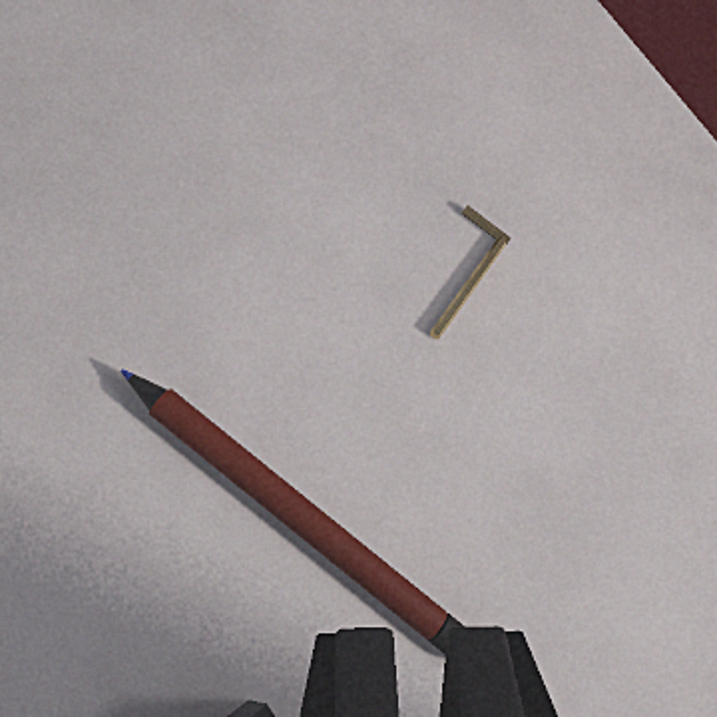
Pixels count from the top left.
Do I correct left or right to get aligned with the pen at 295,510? left
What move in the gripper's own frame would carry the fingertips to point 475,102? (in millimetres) right by 47 mm, then up by 21 mm, then forward by 267 mm
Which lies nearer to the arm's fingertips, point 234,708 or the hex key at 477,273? point 234,708
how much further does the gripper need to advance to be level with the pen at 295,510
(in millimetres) about 102 mm
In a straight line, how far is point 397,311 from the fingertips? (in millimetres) about 179 mm
